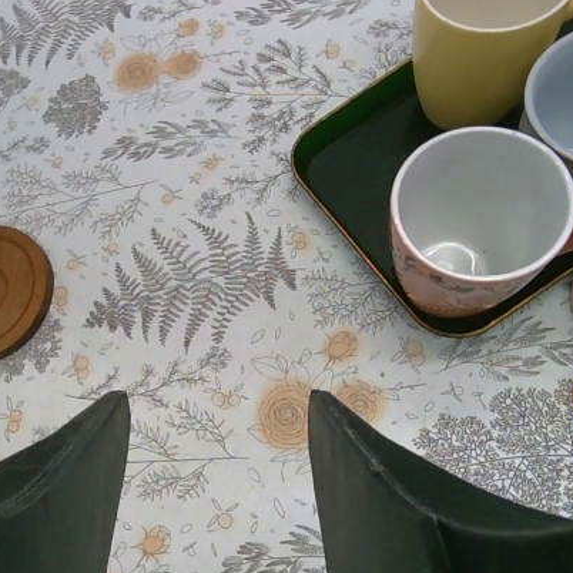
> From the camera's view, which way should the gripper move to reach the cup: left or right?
Right
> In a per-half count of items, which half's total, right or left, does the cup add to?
Right
